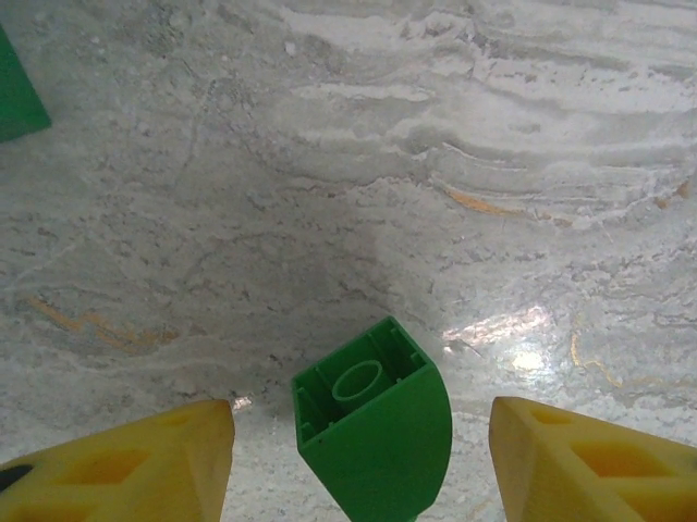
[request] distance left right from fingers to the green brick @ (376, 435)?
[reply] 0.3 cm right
